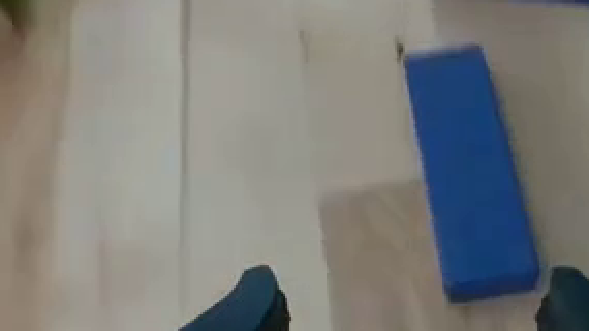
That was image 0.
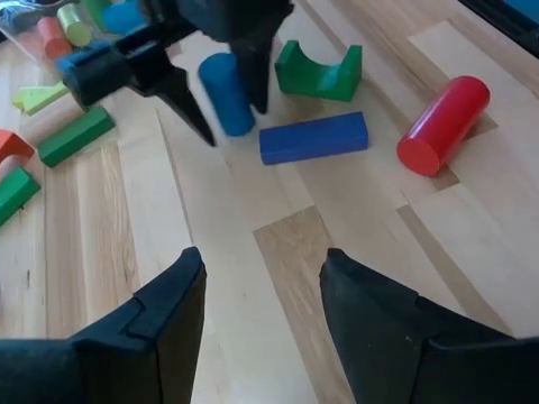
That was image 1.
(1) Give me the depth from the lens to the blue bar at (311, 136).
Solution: Approx. 25.8 cm
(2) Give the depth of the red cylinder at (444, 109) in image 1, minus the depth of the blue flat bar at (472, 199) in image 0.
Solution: 4.2 cm
